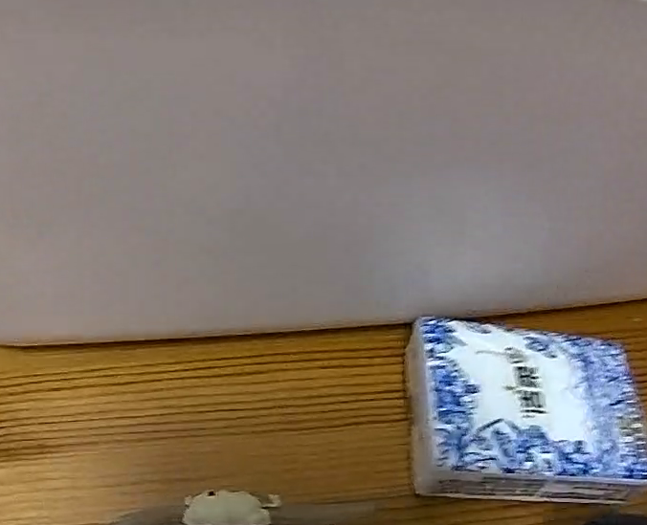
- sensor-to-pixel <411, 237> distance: 172 millimetres.
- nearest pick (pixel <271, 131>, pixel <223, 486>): Pixel <271, 131>.
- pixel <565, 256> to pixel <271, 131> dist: 100 millimetres.
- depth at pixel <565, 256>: 195 millimetres.
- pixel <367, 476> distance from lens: 174 millimetres.
